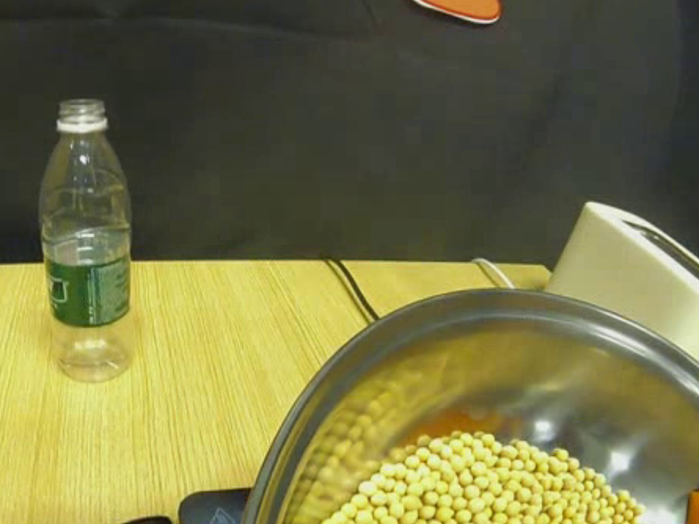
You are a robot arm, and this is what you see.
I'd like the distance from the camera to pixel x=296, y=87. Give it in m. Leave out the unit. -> 0.566
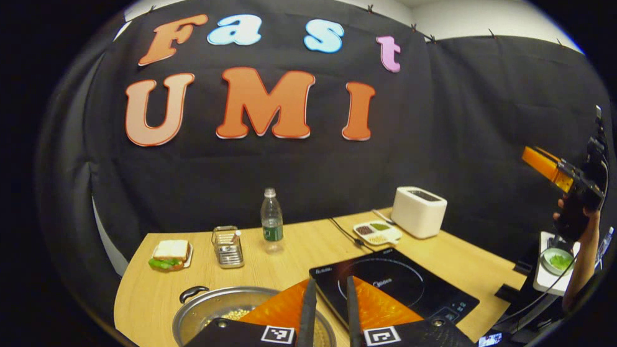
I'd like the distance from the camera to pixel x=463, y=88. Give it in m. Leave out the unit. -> 0.691
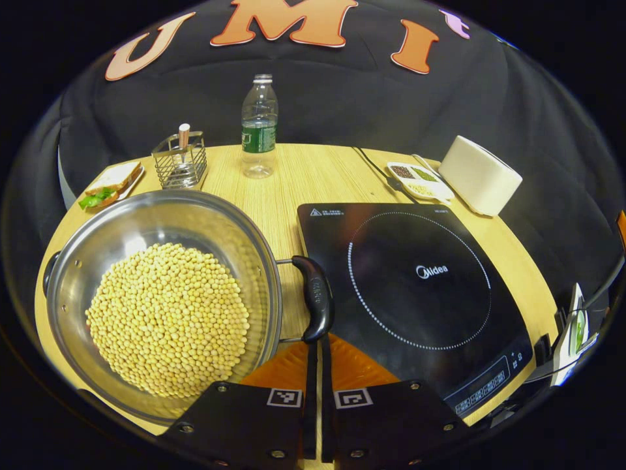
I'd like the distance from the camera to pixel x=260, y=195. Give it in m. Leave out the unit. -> 0.342
